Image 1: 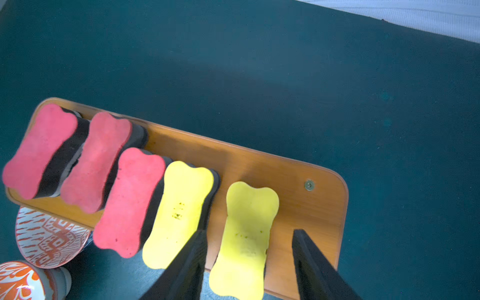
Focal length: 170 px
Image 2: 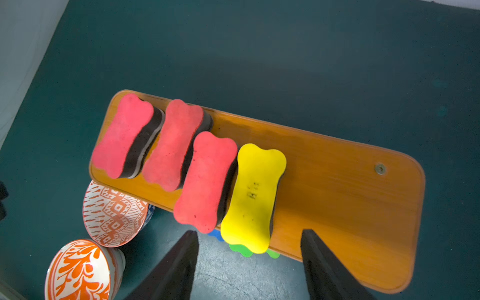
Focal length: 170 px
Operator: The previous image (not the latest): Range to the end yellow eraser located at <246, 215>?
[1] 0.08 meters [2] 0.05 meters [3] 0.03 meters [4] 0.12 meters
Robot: 4
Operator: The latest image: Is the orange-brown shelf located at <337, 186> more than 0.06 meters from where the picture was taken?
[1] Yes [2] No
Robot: 1
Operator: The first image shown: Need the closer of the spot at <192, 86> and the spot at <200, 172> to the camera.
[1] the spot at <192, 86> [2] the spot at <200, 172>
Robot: 2
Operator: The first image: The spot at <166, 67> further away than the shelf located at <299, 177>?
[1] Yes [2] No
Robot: 1
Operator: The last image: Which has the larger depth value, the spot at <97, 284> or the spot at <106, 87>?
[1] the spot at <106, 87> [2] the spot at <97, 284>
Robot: 1
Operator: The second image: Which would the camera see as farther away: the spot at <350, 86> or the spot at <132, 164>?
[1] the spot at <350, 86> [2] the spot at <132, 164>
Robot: 1
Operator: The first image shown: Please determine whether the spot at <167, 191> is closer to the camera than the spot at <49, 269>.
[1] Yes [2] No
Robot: 1
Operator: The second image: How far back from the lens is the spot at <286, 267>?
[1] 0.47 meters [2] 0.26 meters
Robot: 2
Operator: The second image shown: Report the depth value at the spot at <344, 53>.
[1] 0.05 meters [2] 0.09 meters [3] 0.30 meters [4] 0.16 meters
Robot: 3
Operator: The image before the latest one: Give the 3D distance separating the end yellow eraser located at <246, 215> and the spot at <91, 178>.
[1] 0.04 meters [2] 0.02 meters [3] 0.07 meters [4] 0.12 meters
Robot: 4
